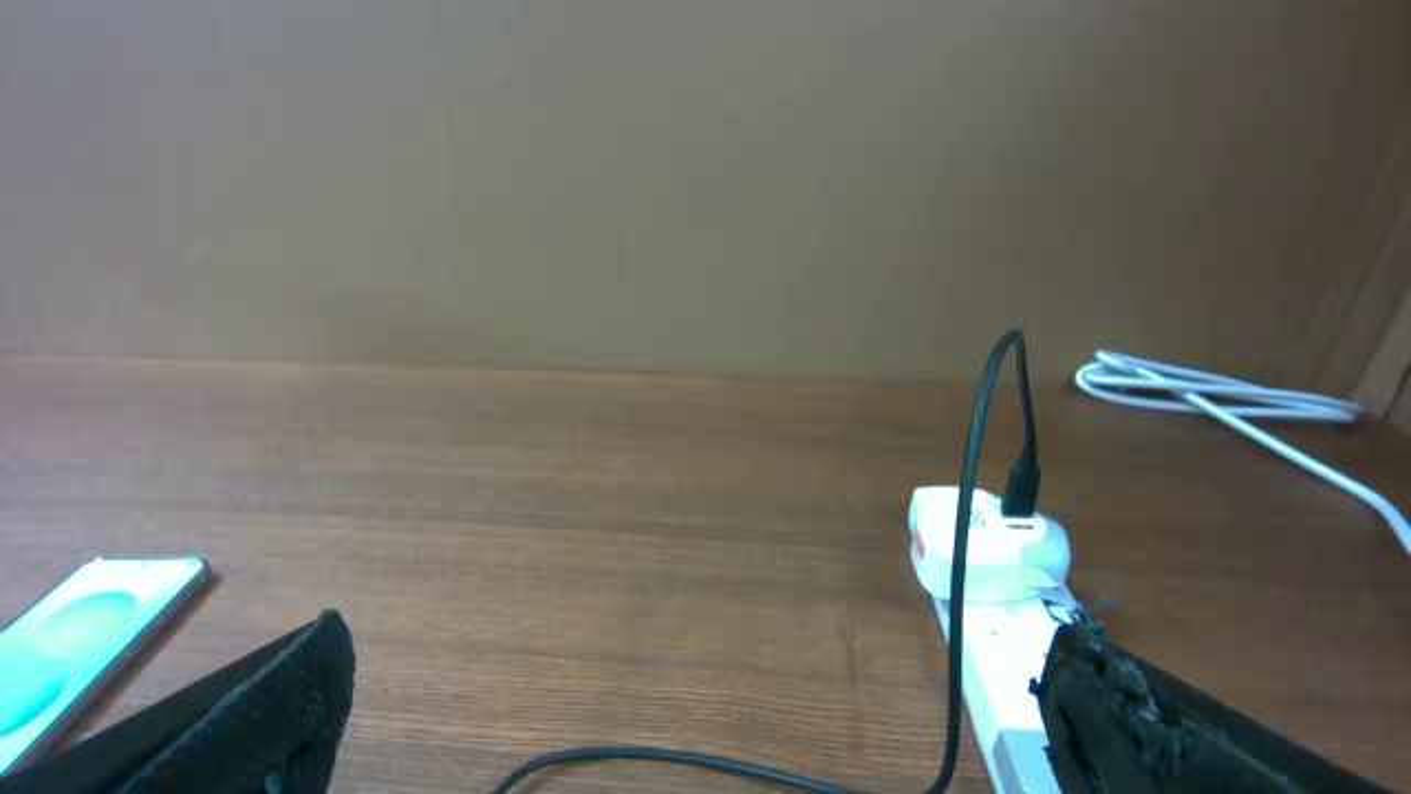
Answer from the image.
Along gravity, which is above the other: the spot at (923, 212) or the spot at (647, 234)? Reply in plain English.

Of the spot at (923, 212) and the spot at (647, 234), the spot at (923, 212) is higher.

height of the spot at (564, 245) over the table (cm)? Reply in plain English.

The spot at (564, 245) is 11.3 centimeters above the table.

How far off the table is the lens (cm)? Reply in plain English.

The camera is 26.0 centimeters above the table.

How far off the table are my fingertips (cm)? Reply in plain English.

To bring its tips level with the table, the hand must descend 18.7 centimeters.

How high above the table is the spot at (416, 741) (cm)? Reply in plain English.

Relative to the table, the height of the spot at (416, 741) is 0.0 centimeters.

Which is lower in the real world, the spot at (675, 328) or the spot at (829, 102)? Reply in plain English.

The one that's lower is the spot at (675, 328).

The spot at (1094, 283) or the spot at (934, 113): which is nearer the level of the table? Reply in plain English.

The one that's lower is the spot at (1094, 283).

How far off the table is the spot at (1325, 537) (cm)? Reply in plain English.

The spot at (1325, 537) is 0.0 centimeters above the table.

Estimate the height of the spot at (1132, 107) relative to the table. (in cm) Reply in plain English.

Measured up from the table, the spot at (1132, 107) is at 23.2 centimeters.

